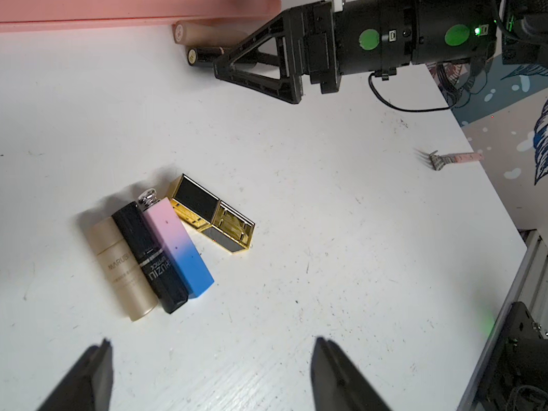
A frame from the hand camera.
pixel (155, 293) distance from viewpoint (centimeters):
23.6
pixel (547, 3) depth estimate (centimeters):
23.5
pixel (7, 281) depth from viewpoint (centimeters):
19.0
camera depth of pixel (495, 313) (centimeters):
56.6
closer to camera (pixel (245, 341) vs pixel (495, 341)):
pixel (245, 341)
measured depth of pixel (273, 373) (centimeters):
30.1
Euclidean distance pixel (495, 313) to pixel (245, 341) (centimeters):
42.5
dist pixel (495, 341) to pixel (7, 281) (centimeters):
57.5
